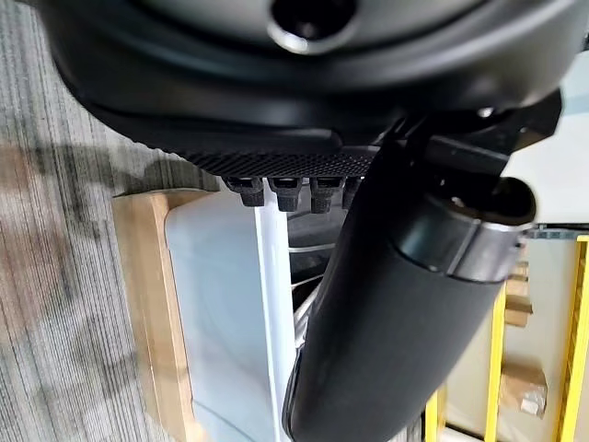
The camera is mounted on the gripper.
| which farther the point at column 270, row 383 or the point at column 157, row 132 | The point at column 270, row 383 |
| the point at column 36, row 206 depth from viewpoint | 471 millimetres |
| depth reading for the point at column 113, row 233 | 570 millimetres |
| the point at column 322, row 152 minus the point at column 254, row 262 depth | -266 millimetres |
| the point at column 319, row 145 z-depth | 68 millimetres |
